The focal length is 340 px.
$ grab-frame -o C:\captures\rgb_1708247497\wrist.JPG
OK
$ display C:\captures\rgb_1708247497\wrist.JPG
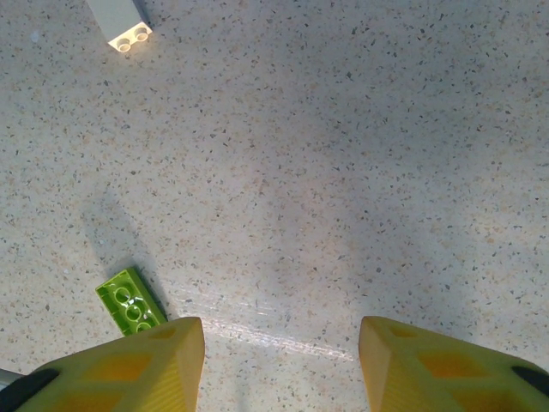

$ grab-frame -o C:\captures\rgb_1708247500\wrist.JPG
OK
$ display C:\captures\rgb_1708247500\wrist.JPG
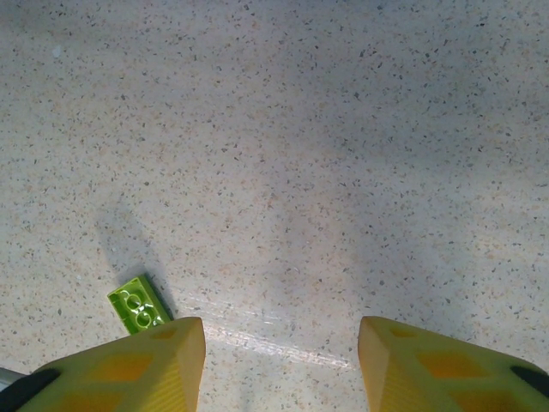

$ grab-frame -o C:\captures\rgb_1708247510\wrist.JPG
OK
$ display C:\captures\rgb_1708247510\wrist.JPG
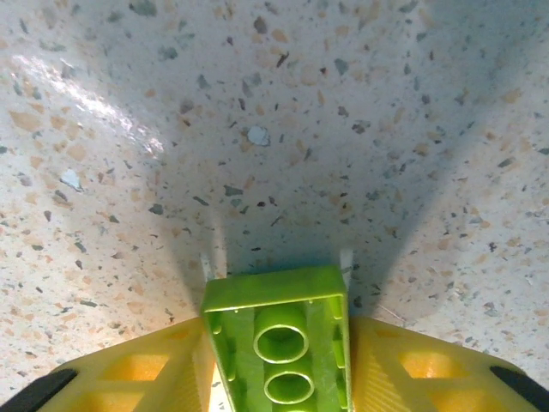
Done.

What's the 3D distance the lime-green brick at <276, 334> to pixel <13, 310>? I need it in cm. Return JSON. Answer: {"estimate_cm": 7.0}
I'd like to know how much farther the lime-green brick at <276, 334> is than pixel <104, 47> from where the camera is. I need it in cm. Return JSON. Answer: {"estimate_cm": 2.3}
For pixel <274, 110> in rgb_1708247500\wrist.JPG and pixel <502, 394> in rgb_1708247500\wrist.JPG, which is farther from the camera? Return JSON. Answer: {"estimate": "pixel <274, 110> in rgb_1708247500\\wrist.JPG"}
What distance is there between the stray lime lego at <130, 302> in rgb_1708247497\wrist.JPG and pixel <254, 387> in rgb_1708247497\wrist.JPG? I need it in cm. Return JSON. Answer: {"estimate_cm": 11.8}
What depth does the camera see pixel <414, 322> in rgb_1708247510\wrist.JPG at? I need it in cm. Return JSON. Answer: {"estimate_cm": 9.4}
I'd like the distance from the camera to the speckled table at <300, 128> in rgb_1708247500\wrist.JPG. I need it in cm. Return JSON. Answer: {"estimate_cm": 26.0}
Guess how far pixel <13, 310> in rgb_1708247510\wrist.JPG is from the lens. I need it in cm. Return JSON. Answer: {"estimate_cm": 8.8}
